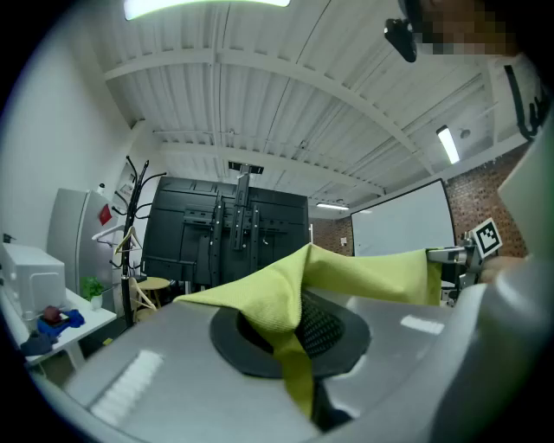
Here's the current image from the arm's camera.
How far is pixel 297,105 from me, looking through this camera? 4.3 feet, roughly.
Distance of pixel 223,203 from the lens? Depth: 2.4 feet.
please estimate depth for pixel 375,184 Approximately 10.3 feet.
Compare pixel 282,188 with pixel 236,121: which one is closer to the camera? Pretty sure it's pixel 236,121.
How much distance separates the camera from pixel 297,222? Close to 3.3 feet.
